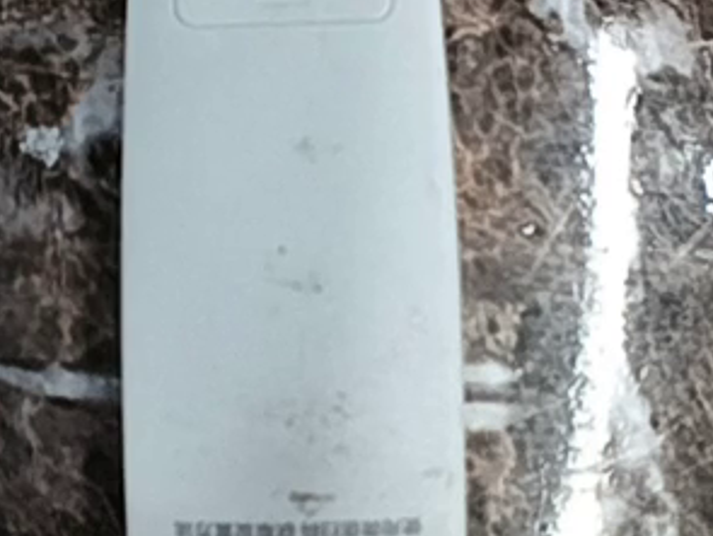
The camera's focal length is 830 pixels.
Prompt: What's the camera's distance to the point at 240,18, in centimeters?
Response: 9 centimeters

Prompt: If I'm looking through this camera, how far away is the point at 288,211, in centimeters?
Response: 8 centimeters

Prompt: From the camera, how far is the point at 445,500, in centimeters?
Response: 8 centimeters

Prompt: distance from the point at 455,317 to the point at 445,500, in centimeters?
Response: 2 centimeters

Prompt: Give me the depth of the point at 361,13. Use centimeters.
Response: 9 centimeters

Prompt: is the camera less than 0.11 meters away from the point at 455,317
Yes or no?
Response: yes

